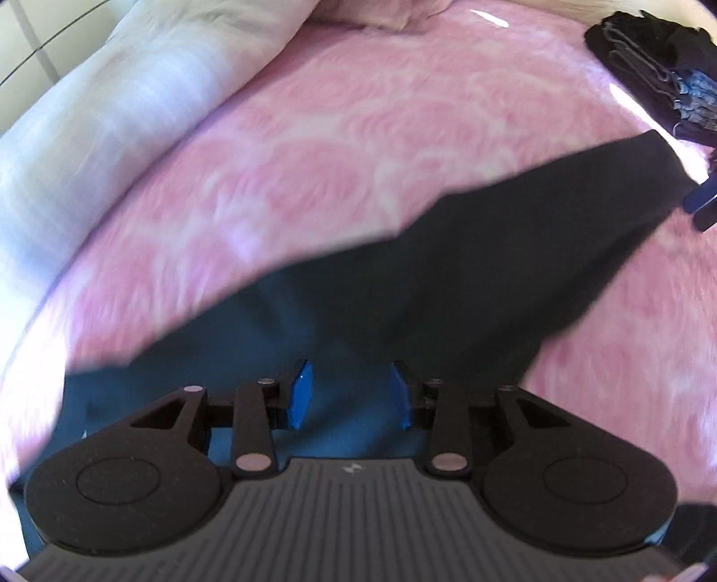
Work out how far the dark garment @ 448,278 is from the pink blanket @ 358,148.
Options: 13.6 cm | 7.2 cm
13.6 cm
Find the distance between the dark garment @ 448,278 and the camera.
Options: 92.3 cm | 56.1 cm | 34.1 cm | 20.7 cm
20.7 cm
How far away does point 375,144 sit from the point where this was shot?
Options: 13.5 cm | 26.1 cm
26.1 cm
